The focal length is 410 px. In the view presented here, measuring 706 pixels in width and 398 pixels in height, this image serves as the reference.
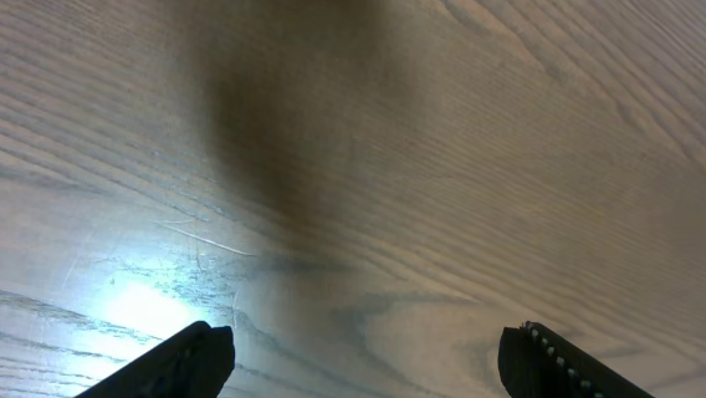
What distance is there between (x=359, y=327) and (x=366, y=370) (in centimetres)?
3.1

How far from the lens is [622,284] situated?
0.35m

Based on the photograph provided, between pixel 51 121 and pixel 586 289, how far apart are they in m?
0.39

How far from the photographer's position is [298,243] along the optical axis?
0.828ft

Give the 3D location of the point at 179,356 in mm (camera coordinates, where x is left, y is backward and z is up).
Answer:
(33, -78, -30)

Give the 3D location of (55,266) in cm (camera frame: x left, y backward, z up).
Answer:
(15.4, -21.3, -3.5)

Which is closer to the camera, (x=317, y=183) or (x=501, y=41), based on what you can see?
(x=317, y=183)

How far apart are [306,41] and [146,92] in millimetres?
94

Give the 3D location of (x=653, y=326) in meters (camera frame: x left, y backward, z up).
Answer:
(-0.282, -0.364, -0.120)

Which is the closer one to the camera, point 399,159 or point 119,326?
point 119,326

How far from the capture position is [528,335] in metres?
0.09

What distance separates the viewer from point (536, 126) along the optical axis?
303mm

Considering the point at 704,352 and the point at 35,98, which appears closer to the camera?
the point at 35,98

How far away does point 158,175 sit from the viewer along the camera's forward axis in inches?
8.86

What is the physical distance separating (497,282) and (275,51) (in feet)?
0.74

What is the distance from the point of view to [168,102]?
224 millimetres

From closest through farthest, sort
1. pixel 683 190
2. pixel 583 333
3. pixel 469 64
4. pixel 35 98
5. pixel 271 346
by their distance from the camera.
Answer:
pixel 35 98 → pixel 271 346 → pixel 469 64 → pixel 583 333 → pixel 683 190

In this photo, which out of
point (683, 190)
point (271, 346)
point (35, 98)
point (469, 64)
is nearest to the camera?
point (35, 98)

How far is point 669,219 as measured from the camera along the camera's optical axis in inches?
14.13

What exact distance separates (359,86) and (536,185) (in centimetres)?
15.9

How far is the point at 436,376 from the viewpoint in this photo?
29.2 cm

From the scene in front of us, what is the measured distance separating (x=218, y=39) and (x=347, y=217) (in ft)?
0.42

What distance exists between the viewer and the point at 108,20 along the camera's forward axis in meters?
0.21
